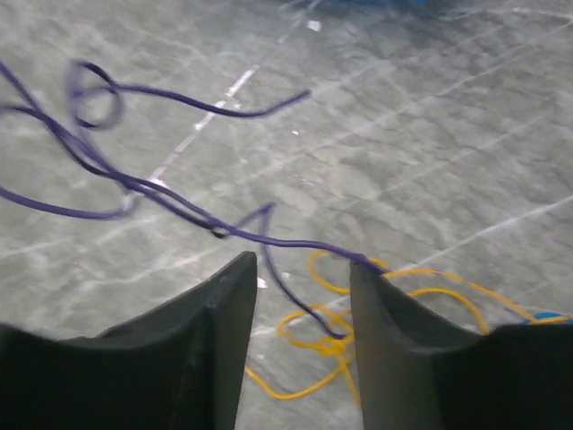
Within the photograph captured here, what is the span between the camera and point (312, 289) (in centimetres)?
20.0

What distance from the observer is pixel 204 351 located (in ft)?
0.26

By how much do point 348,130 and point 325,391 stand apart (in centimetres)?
13.4

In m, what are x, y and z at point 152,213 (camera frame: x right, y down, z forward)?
(-0.074, -0.001, 0.223)

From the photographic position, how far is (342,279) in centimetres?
19.7

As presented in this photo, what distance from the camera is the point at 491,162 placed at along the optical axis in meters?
0.19

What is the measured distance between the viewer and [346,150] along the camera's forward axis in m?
0.20

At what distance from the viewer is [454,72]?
194mm

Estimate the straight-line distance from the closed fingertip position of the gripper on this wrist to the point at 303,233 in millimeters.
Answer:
55

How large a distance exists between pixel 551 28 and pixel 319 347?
201 mm

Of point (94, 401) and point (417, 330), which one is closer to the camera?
point (94, 401)

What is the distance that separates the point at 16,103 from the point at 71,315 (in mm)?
134

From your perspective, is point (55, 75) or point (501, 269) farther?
point (55, 75)

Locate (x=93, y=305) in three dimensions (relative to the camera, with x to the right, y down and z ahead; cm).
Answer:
(-10.8, 5.1, 22.7)

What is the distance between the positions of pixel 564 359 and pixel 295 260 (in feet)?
0.57

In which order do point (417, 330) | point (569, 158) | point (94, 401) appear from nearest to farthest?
point (94, 401), point (417, 330), point (569, 158)

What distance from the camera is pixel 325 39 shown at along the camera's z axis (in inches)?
8.27

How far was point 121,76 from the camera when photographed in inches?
9.27

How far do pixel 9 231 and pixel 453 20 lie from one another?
0.28 m

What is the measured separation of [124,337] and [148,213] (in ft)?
0.53

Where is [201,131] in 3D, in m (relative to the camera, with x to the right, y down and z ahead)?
(-0.047, -0.047, 0.221)

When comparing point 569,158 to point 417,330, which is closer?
point 417,330

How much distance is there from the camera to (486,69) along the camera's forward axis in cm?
19.0

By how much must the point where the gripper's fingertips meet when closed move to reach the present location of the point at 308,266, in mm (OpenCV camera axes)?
(6, 9, 52)

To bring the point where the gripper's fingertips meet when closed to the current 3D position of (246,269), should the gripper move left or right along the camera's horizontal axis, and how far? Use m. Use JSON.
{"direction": "left", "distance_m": 0.018}

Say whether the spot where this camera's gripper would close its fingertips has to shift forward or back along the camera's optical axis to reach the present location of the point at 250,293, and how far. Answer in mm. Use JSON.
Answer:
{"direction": "back", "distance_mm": 21}

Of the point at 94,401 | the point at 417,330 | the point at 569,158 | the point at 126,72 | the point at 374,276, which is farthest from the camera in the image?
the point at 126,72
